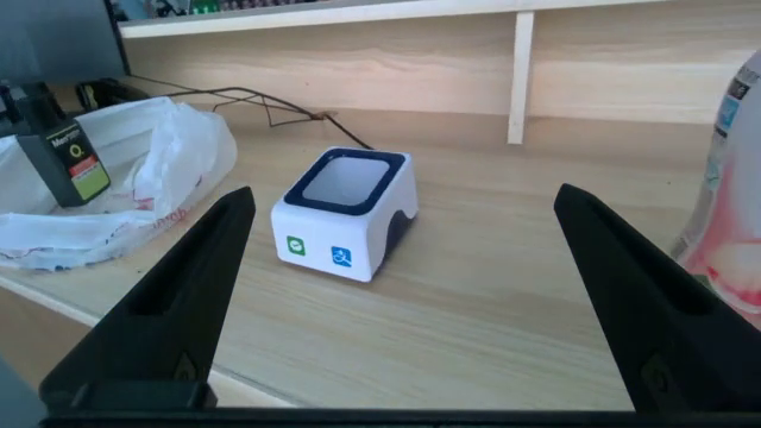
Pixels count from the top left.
Does the white scanner box located at (345,214) measure less than 48 millimetres from side to side? Write 1 for yes and 0 for no.
0
camera to the white scanner box located at (345,214) distance pls
(Unit: millimeters)
277
